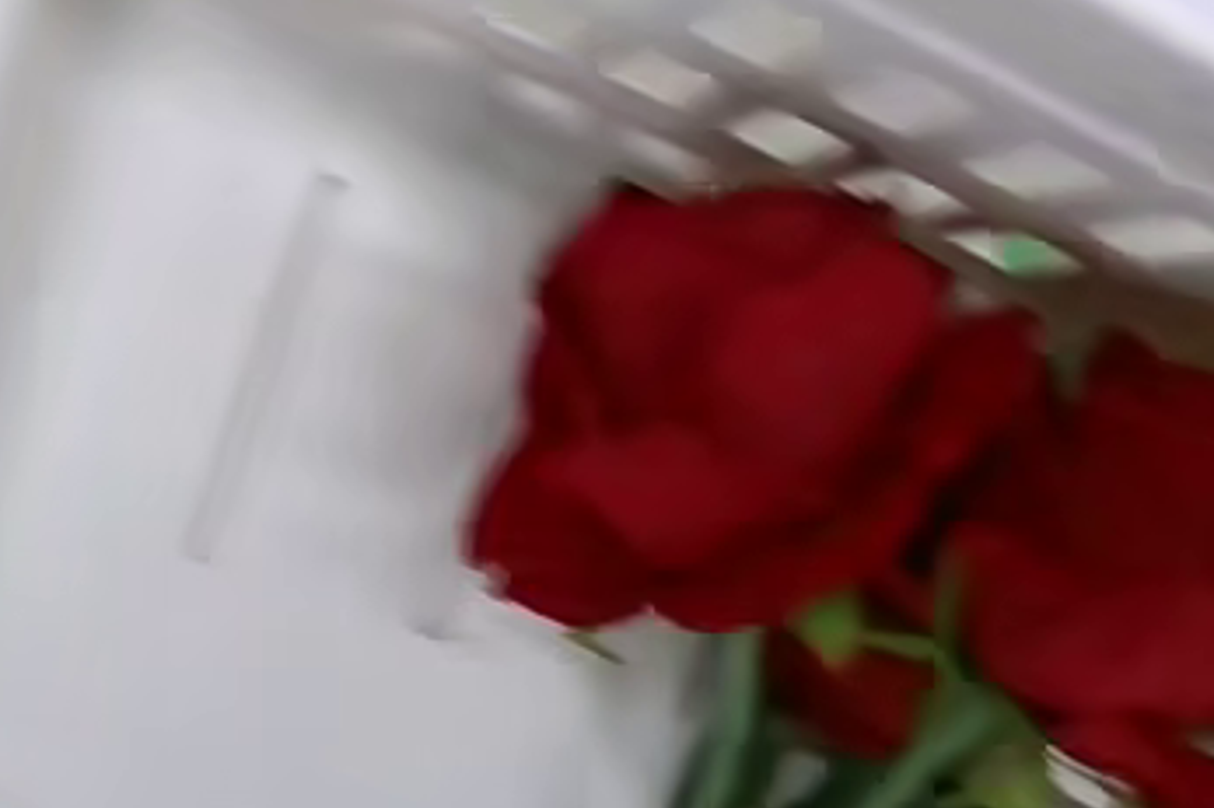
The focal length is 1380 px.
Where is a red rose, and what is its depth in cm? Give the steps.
Location: (764, 400)
Endpoints: (704, 627), (828, 197)
Apparent size = √((828 − 704)² + (627 − 197)²) = 448 px
Real size ≈ 7.2 cm
Depth = focal length × real size ÷ apparent size = 1380 × 7.2 ÷ 448 = 22.2 cm
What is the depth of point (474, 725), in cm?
28.7
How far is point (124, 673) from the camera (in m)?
0.272
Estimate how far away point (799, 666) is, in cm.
26.8
